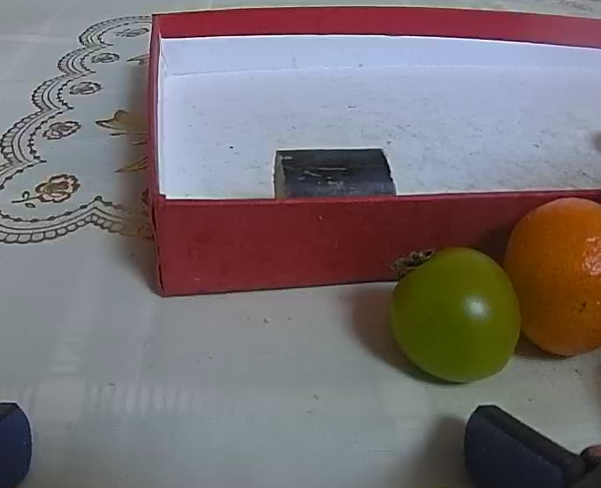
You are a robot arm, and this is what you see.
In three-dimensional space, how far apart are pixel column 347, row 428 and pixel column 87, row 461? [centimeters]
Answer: 6.3cm.
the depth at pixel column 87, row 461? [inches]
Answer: 5.6in.
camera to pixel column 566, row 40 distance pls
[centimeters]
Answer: 36.6cm.
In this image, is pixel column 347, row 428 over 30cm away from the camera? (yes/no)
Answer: No.
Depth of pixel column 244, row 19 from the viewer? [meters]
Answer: 0.328m.
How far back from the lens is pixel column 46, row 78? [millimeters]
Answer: 342mm.
